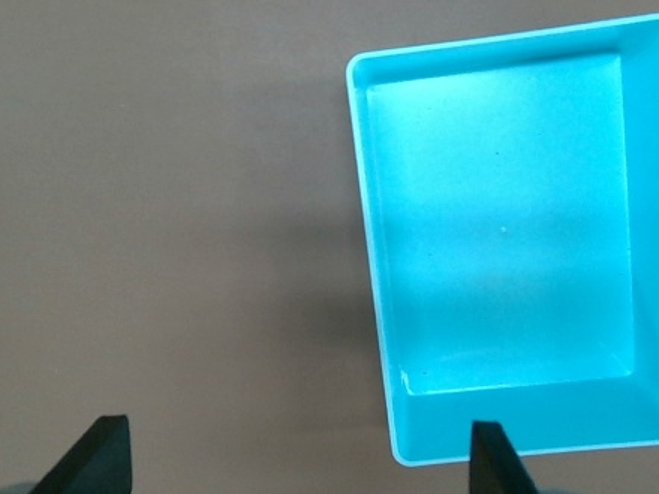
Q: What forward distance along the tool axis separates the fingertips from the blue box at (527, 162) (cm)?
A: 35.9
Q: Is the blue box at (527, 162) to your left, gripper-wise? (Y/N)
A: N.
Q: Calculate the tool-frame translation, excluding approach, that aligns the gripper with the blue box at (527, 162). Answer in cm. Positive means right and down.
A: (17.8, -7.3)
